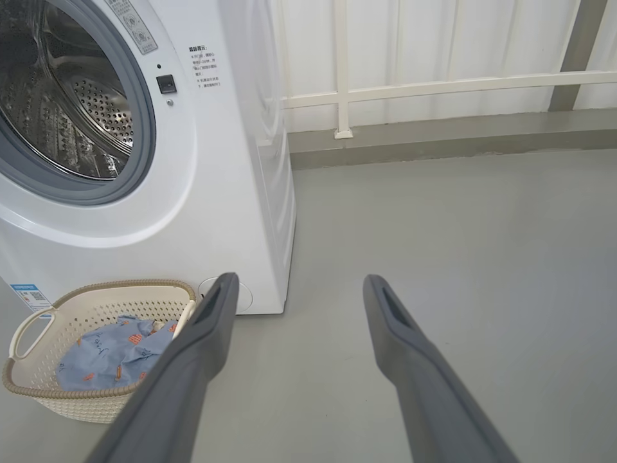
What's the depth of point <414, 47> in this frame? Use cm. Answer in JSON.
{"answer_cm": 107.9}
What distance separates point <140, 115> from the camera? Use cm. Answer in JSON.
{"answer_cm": 40.1}
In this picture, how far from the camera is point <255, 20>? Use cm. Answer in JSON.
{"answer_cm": 48.4}
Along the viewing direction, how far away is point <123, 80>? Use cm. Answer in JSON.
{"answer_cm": 37.8}
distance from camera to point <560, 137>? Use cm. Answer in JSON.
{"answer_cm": 109.9}
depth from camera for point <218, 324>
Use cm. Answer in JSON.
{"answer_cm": 7.4}
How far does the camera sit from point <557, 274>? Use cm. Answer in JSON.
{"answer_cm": 65.7}
